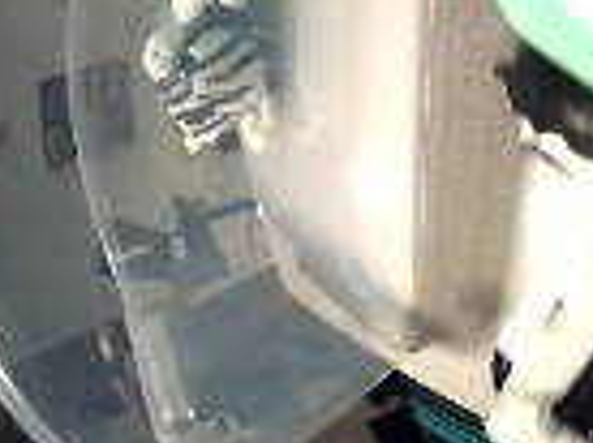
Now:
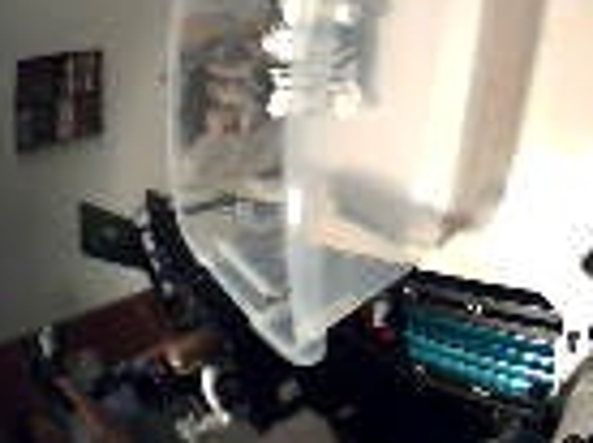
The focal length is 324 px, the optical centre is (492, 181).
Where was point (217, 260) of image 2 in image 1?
[145, 348]
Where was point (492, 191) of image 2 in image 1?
[478, 303]
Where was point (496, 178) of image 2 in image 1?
[483, 279]
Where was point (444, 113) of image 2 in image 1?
[382, 147]
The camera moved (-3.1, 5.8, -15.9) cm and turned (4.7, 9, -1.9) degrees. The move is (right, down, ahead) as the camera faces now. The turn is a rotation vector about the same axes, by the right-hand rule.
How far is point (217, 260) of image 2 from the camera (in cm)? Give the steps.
Same point in image 1: (145, 348)
Lens distortion: too large to triangulate
Estimated depth ≈ 25.7 cm
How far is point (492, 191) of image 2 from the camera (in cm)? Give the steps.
Same point in image 1: (478, 303)
Lens distortion: small
Corrected for the turn = (478, 303) rotated by (-4.7, -9, 1.9) degrees = (420, 336)
Shift in y = 336 - 191 = 145 px
Pixels from centre = 336 - 181 = 155 px
Depth = (focal length · move down - pixels from centre · move ahead) / shift = (324 · 5.8 - 155 · (-15.9)) / 145 = (1879.2 - (-2464.5)) / 145 = 4343.7 / 145 = 30.0 cm
